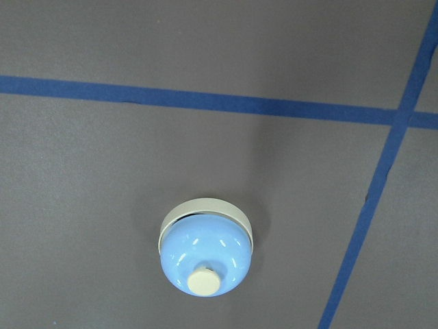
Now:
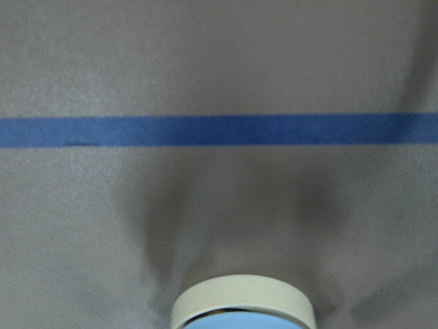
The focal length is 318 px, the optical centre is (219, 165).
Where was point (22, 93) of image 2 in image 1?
[104, 70]
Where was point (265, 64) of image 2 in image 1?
[229, 68]
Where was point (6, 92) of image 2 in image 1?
[95, 68]
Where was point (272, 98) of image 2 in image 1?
[231, 85]
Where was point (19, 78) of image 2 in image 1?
[105, 61]
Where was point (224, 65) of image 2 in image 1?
[209, 66]
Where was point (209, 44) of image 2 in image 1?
[203, 55]
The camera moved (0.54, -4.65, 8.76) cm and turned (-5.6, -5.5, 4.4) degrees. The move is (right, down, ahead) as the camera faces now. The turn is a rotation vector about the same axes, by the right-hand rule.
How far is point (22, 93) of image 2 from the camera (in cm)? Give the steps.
Match in image 1: (104, 70)
Lens distortion: small
Without the rotation = (104, 70) rotated by (5.6, 5.5, -4.4) degrees = (126, 47)
Parallax in x = 126 - 22 = 104 px
Pixels from centre = 126 - 219 = -93 px
Depth = (focal length * move right - pixels from centre * move ahead) / parallax = (318 * 0.54 - (-93) * 8.76) / 104 = (171.72 - (-814.68)) / 104 = 986.4 / 104 = 9.5 cm
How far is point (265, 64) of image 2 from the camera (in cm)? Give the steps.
Match in image 1: (229, 68)
Lens distortion: small
Without the rotation = (229, 68) rotated by (5.6, 5.5, -4.4) degrees = (252, 30)
Parallax in y = 30 - 64 = -34 px
Pixels from centre = 30 - 165 = -135 px
Depth = (focal length * move down - pixels from centre * move ahead) / parallax = (318 * (-4.65) - (-135) * 8.76) / (-34) = (-1478.7 - (-1182.6)) / (-34) = -296.1 / (-34) = 8.7 cm
